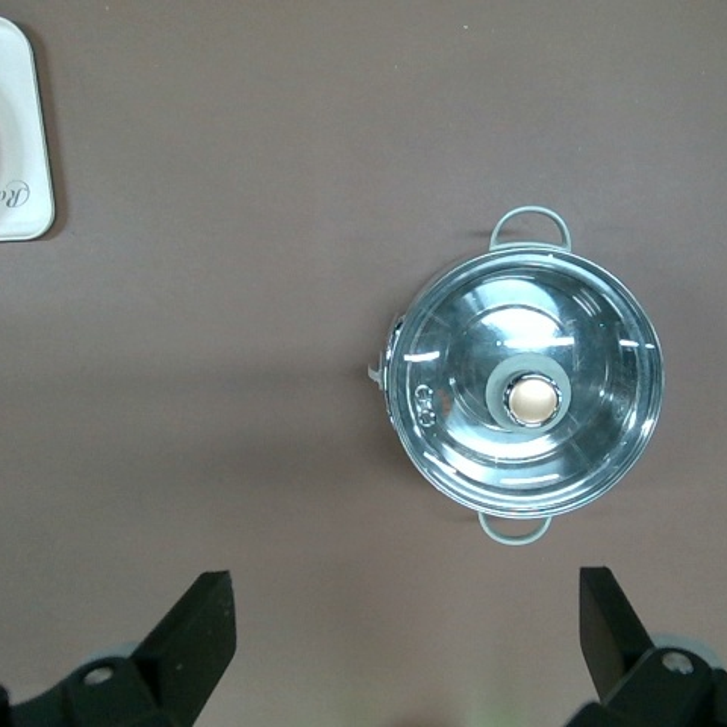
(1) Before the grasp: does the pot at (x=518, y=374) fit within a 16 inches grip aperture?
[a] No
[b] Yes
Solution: [b] Yes
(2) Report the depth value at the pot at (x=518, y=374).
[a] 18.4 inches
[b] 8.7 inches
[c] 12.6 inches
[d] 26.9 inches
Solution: [a] 18.4 inches
